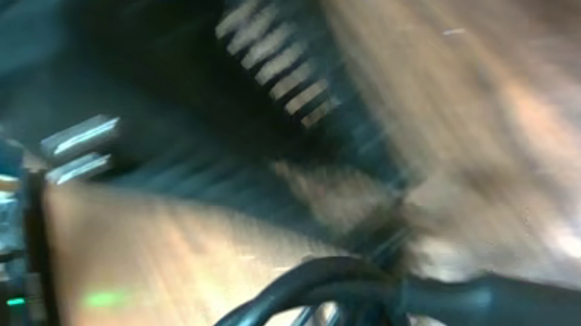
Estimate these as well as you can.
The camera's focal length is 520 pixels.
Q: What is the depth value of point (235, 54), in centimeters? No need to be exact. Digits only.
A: 8
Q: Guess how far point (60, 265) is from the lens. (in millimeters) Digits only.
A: 421
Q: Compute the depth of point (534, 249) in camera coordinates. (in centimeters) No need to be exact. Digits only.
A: 15
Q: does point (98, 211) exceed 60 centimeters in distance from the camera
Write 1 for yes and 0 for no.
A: 0
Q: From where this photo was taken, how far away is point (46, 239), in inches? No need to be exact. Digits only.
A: 18
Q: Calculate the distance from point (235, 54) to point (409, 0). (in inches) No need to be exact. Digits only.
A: 5
